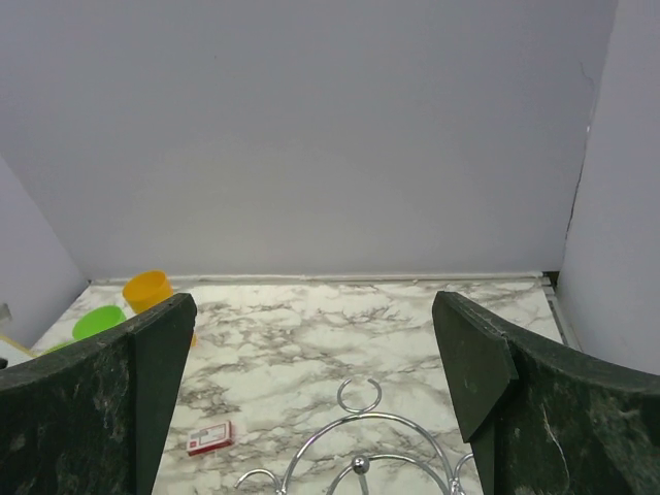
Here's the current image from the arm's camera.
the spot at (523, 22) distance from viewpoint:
608 mm.
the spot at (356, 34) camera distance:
649 mm.
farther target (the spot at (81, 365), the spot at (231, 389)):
The spot at (231, 389).
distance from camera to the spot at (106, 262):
1055 mm.
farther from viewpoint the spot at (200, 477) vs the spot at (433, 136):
The spot at (433, 136).
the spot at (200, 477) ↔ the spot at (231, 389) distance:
155 mm.
